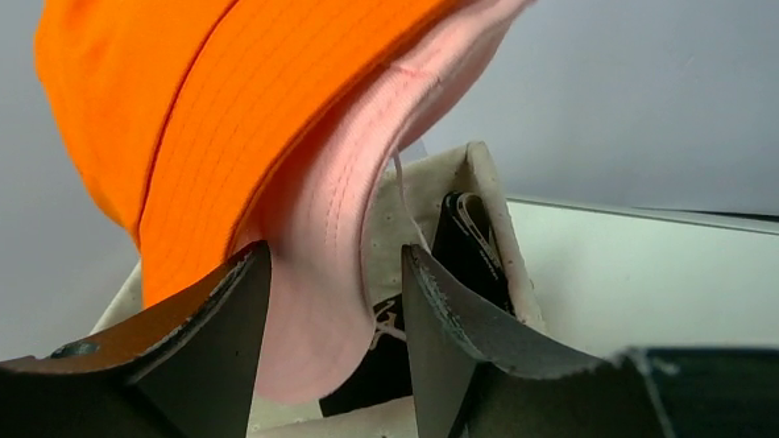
Ranked by vertical place in the image, with rank 1 nearest the top edge, which of the orange hat at [186, 67] or the black cap at [377, 371] has the higher-numbered rank?
The black cap
Were the wrist camera rolled upside down about its lens axis, would the orange hat at [186, 67] show up to the left or right of the black cap at [377, 371]?
Right
Suppose someone insists the pale pink bucket hat at [318, 214] is not closer to the camera than the black cap at [377, 371]. Are they wrong or right?
Wrong
Pulled directly away from the camera, would the pale pink bucket hat at [318, 214] lead the way ahead of the black cap at [377, 371]?
No
Which side should I shove the orange hat at [186, 67] from, right or left, so it slides out of the frame across the more distant side edge?
Left
